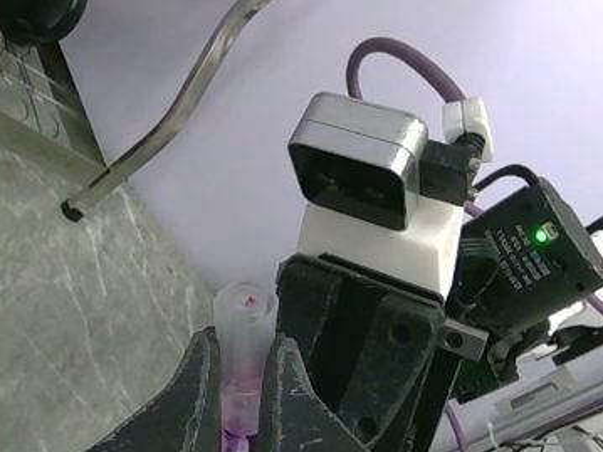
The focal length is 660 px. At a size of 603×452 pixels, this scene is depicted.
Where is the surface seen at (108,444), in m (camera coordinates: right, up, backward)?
(-0.025, -0.028, -0.082)

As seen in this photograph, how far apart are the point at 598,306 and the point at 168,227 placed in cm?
56.2

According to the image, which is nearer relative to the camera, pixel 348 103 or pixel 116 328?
pixel 348 103

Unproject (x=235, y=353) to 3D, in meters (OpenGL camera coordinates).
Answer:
(-0.013, -0.026, -0.132)

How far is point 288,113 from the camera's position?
79.1cm

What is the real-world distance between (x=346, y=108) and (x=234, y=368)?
122 mm

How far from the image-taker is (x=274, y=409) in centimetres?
9.6

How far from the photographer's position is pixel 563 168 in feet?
2.51

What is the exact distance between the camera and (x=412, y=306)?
0.22 m

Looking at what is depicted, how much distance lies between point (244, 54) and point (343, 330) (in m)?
0.61

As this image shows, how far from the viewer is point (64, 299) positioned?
558 mm

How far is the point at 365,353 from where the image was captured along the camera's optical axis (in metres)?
0.22

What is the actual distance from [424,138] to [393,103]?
1.872 ft

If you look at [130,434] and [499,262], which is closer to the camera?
[130,434]

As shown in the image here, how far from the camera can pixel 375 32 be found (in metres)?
0.76

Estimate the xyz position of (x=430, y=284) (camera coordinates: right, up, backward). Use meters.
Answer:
(0.045, -0.021, -0.233)

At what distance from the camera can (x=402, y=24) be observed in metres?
0.75

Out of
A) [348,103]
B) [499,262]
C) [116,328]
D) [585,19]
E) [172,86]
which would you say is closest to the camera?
[348,103]

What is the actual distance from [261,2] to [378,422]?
458mm

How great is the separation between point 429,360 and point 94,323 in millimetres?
426

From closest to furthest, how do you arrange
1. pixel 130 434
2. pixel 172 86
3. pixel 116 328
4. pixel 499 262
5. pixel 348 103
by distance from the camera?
pixel 130 434, pixel 348 103, pixel 499 262, pixel 116 328, pixel 172 86

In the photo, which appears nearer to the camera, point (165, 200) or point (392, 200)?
point (392, 200)

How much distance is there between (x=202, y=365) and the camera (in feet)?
0.38
